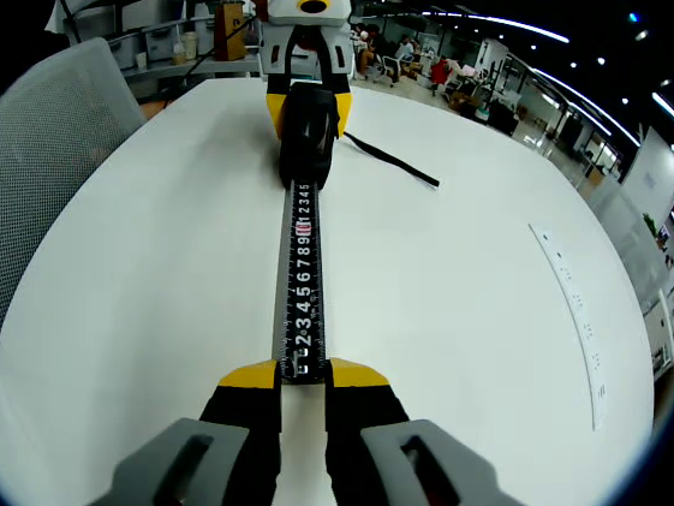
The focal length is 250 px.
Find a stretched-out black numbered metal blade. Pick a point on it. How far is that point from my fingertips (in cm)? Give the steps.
Where the fingertips would meet: at (317, 358), depth ≈ 12.5 cm
Stretched-out black numbered metal blade: at (300, 356), depth ≈ 12.3 cm
Ahead = object depth - fingertip depth = 12.3 - 12.5 = -0.2 cm
Right of the fingertips ≈ -0.9 cm
Down from the fingertips ≈ -0.3 cm
Straight-line distance = √(ahead² + right² + down²) = √((-0.2)² + (-0.9)² + (-0.3)²) = 1.0 cm
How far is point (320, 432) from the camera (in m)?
0.106
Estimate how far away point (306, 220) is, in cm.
18.9
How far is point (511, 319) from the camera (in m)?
0.161
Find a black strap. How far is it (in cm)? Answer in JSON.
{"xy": [363, 146], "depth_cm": 29.5}
